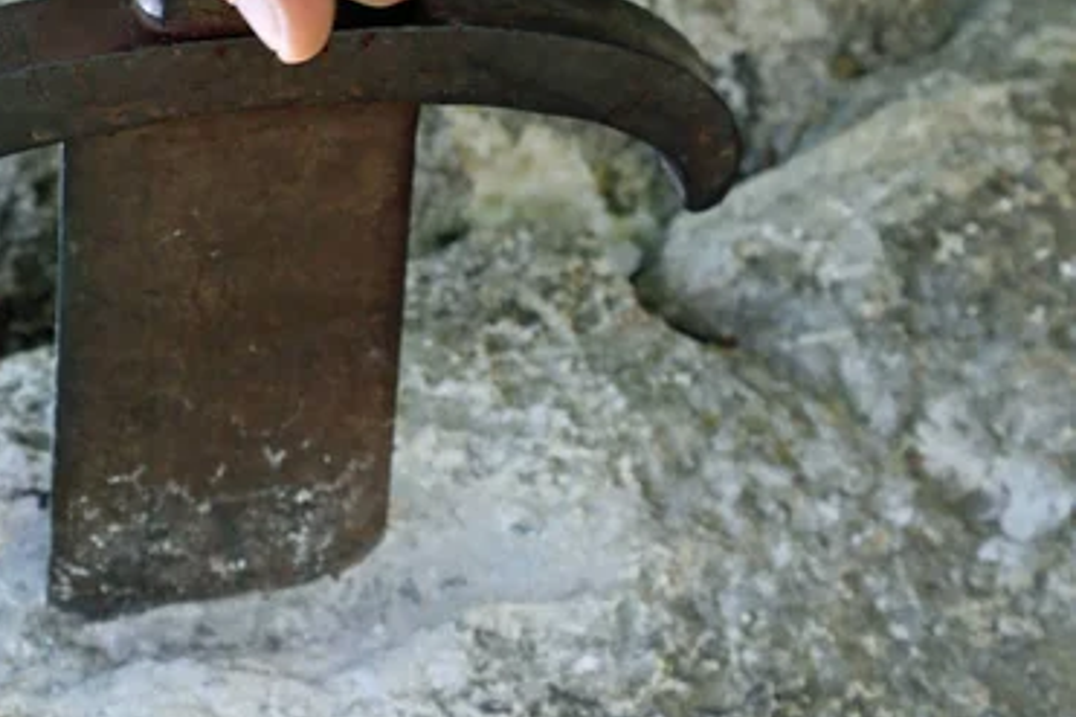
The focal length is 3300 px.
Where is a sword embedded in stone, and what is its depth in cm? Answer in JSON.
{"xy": [216, 190], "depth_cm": 65.6}
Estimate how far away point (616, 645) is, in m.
0.68
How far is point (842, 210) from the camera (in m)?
0.76
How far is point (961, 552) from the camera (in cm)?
70.6
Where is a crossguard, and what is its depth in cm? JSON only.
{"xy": [216, 74], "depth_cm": 63.2}
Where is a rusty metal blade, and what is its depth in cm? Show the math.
Position in the image: (224, 355)
Edges: (160, 605), (288, 111)
Apparent span = √((288 - 160)² + (605 - 111)²) = 510 px
Actual span ≈ 10.5 cm
Distance from the camera = focal length × actual span / apparent span = 3300 × 10.5 / 510 = 67.9 cm
